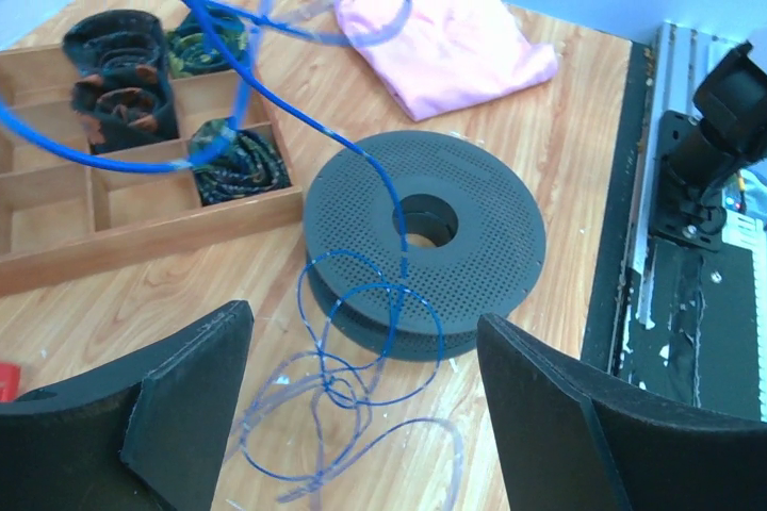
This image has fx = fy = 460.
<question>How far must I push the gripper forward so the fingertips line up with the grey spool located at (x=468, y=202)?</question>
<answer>Something like 0.207 m.</answer>
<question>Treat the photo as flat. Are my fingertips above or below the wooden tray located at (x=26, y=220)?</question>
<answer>The fingertips appear below the wooden tray located at (x=26, y=220) in the photo.</answer>
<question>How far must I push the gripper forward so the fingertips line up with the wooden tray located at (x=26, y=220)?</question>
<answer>Something like 0.210 m.</answer>
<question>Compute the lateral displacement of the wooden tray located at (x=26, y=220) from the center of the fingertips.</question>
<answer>Probably 0.316 m left.</answer>
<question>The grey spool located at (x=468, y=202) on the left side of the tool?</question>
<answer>no</answer>
